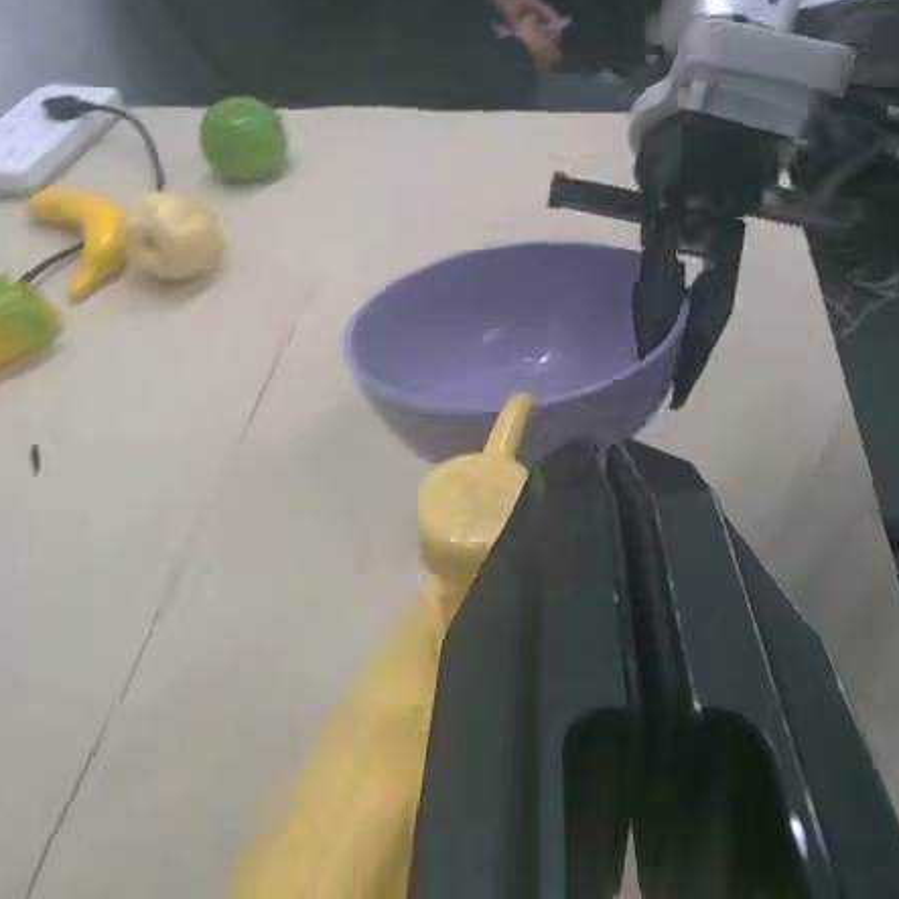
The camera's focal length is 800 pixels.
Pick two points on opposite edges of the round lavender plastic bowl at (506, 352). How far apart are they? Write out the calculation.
Physical span ≈ 12.8 cm
Edges: (346, 352), (676, 352)
Span in pixels = 676 - 346 = 330 px
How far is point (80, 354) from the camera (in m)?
0.546
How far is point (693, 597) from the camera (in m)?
0.065
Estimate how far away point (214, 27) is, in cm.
92.7
